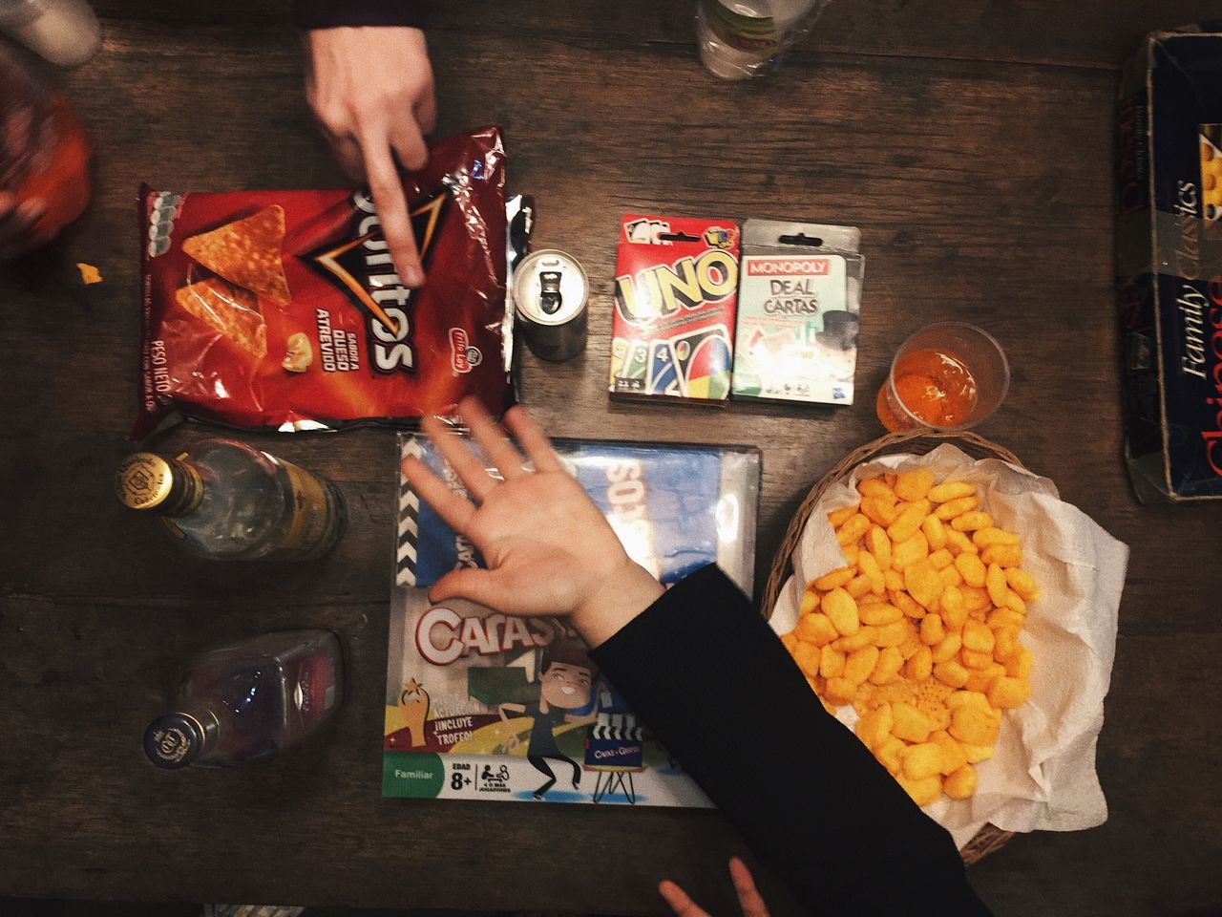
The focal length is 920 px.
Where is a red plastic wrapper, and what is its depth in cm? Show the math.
Pixel: (326, 300)
Edge pixels: (145, 332), (505, 270)
Size in pixels = sqrt((505 - 145)**2 + (332 - 270)**2) = 365 px
Physical size ~ 28.4 cm
Distance from the camera = focal length * physical size / size in pixels = 920 * 28.4 / 365 = 71.6 cm
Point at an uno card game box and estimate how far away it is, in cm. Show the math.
Pixel: (673, 307)
Edge pixels: (668, 397), (679, 219)
Size in pixels = sqrt((679 - 668)**2 + (397 - 219)**2) = 178 px
Physical size ~ 13.9 cm
Distance from the camera = focal length * physical size / size in pixels = 920 * 13.9 / 178 = 71.8 cm
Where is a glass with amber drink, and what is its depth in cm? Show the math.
Pixel: (943, 379)
Edge pixels: (877, 411), (1002, 351)
Size in pixels = sqrt((1002 - 877)**2 + (411 - 351)**2) = 139 px
Physical size ~ 10.7 cm
Distance from the camera = focal length * physical size / size in pixels = 920 * 10.7 / 139 = 70.8 cm
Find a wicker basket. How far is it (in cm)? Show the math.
Pixel: (840, 471)
Edge pixels: (865, 445), (964, 860)
Size in pixels = sqrt((964 - 865)**2 + (860 - 445)**2) = 427 px
Physical size ~ 31.2 cm
Distance from the camera = focal length * physical size / size in pixels = 920 * 31.2 / 427 = 67.2 cm
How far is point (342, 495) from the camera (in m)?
0.717
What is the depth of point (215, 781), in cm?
70.9
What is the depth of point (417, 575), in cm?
70.3
